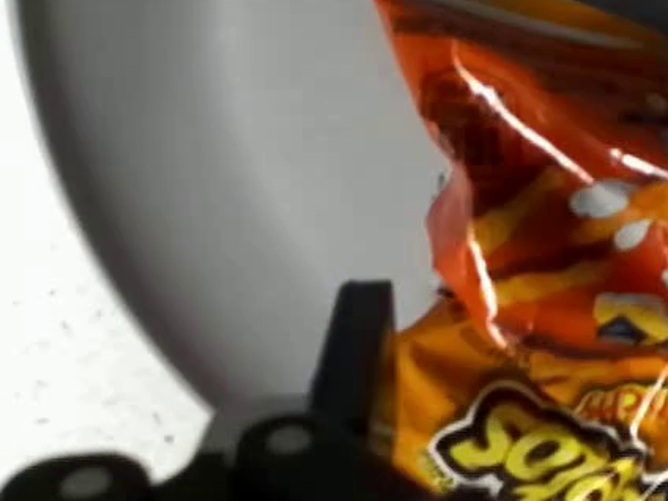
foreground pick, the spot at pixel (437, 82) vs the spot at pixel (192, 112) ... The spot at pixel (437, 82).
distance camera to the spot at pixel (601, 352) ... 0.193 meters.
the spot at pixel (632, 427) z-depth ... 0.196 meters.
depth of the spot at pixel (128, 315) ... 0.249 meters.
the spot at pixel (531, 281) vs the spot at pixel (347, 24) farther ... The spot at pixel (347, 24).
